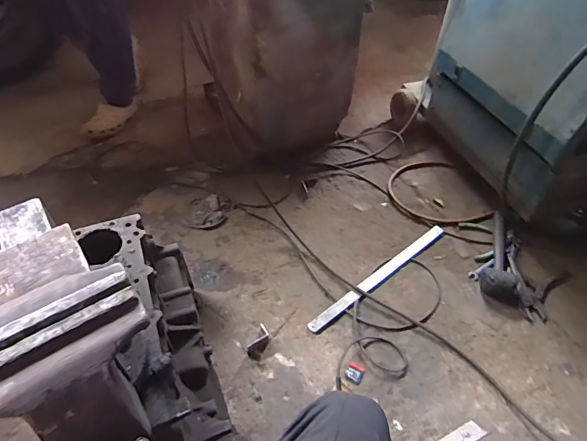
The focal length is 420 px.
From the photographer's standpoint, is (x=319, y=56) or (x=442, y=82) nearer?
(x=319, y=56)

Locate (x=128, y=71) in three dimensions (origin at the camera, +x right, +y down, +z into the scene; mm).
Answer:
(-622, -559, 1580)

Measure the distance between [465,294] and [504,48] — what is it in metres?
0.686

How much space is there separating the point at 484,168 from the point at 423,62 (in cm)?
101.6

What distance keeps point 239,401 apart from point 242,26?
0.965 metres

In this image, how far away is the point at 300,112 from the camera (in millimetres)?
1352

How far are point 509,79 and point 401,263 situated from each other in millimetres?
574

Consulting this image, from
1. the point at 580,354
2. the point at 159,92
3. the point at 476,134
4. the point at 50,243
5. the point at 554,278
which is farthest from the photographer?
the point at 159,92

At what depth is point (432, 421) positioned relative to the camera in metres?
0.935

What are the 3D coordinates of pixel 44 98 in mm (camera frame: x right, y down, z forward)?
(-1013, -495, 1712)

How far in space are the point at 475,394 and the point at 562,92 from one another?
73.0cm

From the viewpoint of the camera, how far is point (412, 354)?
3.386 feet

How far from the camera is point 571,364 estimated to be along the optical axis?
3.324ft

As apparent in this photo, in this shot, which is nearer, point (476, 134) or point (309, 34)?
point (309, 34)

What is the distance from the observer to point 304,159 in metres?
1.446

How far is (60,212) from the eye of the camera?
1315 mm

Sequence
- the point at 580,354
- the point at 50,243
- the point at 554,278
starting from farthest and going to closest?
the point at 554,278 > the point at 580,354 > the point at 50,243

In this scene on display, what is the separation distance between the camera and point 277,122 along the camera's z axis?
134.7 centimetres

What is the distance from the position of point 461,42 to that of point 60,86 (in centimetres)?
154.8

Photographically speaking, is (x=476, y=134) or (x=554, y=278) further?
(x=476, y=134)

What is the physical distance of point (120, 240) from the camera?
0.848 metres

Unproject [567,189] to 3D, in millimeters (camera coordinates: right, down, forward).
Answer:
(881, -100, 1351)

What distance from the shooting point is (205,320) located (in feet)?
3.624
